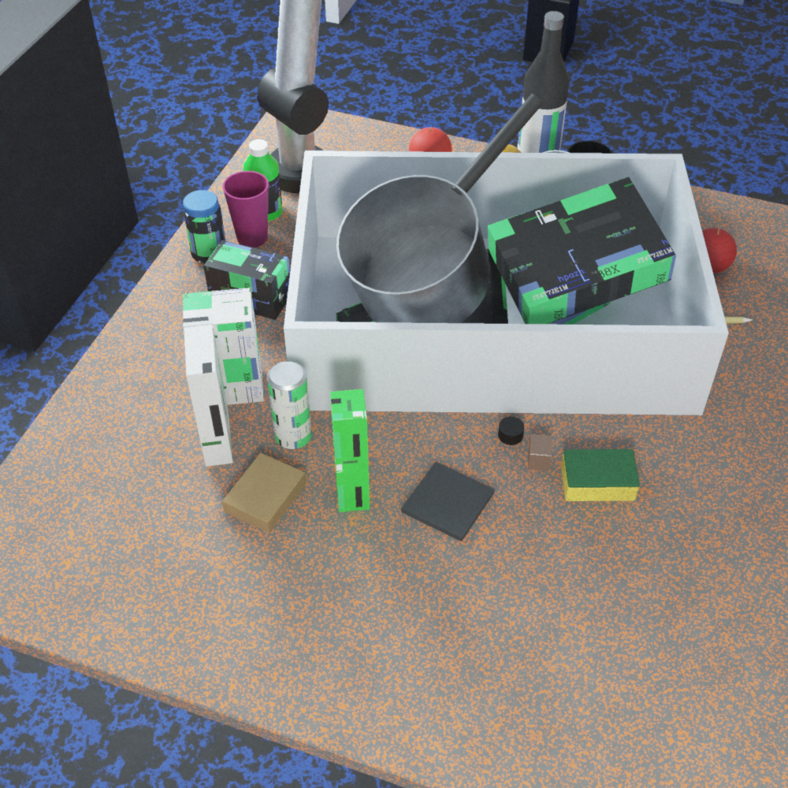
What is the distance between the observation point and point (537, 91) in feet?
6.017

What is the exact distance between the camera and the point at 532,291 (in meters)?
1.541

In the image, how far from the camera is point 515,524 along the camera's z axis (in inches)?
58.03

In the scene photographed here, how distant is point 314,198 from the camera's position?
70.32 inches

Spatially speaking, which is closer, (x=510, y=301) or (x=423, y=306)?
(x=423, y=306)

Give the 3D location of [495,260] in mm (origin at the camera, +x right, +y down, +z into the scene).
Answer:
(152, -200, 1638)

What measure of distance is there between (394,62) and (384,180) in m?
2.239

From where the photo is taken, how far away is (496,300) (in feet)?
5.296

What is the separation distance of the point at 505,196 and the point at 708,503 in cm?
61.1

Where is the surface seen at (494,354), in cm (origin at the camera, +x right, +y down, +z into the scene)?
(13.9, -5.5, 151.3)

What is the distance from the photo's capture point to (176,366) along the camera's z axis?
1.668 metres

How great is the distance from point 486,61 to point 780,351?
2455mm

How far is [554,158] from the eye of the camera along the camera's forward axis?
5.689 feet

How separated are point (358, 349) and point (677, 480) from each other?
0.480 meters

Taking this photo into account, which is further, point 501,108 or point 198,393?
point 501,108

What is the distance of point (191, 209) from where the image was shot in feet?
5.705

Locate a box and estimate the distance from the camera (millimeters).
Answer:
(264, 492), 1478 millimeters
